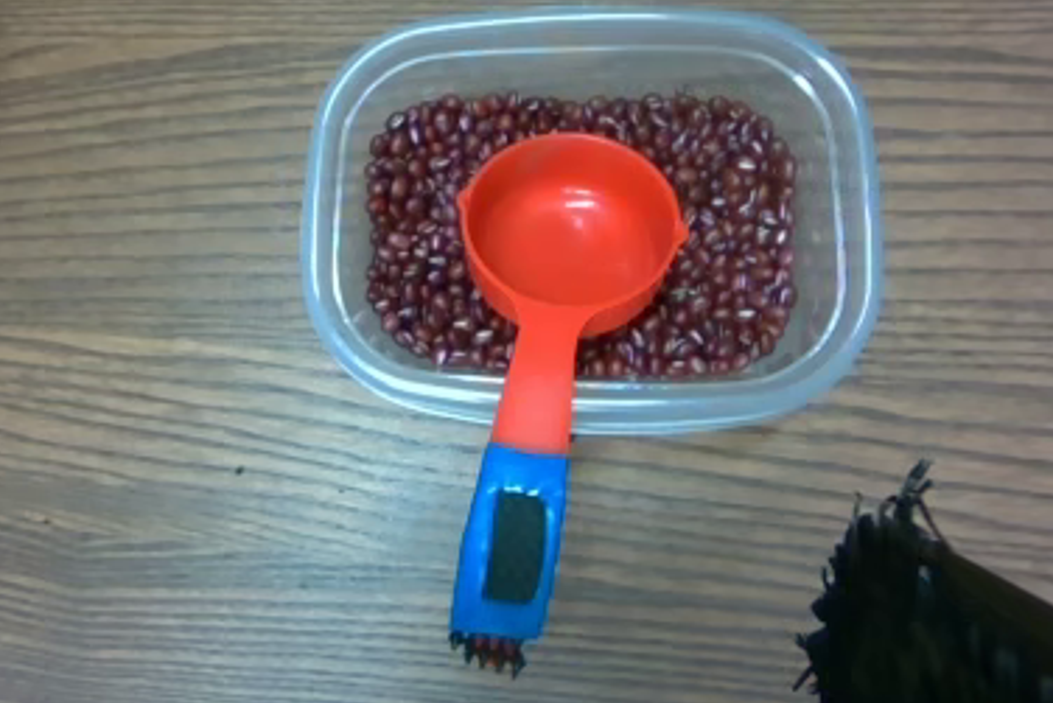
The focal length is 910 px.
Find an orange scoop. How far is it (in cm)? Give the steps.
Location: (575, 231)
Edge pixels: (464, 239), (617, 326)
Size in the image = sqrt((617 - 464)^2 + (326 - 239)^2) = 176 px
Real size ≈ 5.4 cm
Depth = focal length * real size / size in the image = 910 * 5.4 / 176 = 27.9 cm
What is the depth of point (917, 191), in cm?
31.5
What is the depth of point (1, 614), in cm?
33.4
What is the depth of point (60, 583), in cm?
33.3
